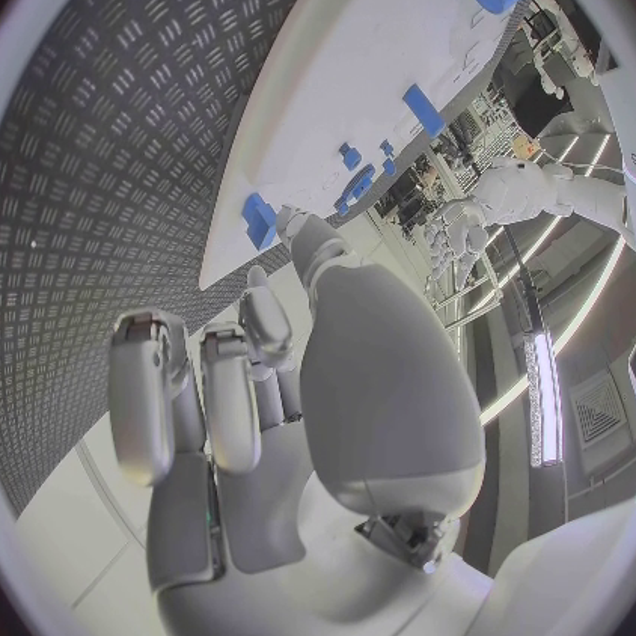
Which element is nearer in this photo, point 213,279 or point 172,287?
point 172,287

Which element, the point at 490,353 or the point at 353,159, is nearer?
the point at 353,159

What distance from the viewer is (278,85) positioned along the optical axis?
0.063 metres

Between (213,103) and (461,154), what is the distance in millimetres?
982

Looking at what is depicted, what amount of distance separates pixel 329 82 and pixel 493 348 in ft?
10.154

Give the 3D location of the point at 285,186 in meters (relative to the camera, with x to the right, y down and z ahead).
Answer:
(-0.026, -0.083, 0.146)

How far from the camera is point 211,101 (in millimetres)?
58

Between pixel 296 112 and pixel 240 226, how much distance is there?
0.290 ft

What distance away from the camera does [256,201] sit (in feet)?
0.401

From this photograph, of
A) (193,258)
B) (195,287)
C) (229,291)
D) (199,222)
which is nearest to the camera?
(199,222)

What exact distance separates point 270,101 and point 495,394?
2912 millimetres

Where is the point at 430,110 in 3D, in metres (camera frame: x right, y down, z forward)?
(0.089, -0.130, 0.112)

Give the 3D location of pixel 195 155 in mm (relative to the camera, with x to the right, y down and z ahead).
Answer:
(-59, -61, 74)

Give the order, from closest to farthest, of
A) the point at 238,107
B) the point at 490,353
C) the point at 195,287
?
1. the point at 238,107
2. the point at 195,287
3. the point at 490,353

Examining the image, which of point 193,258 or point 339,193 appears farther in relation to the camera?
point 339,193

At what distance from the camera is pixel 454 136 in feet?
2.045

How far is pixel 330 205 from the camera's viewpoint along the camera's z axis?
0.998 feet

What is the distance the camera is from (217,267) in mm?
173

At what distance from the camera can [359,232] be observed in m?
1.361

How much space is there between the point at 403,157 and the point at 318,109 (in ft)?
1.573

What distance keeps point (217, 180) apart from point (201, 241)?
4.9 centimetres

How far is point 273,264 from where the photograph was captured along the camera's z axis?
0.339 m

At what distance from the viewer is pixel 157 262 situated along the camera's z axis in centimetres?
10.7
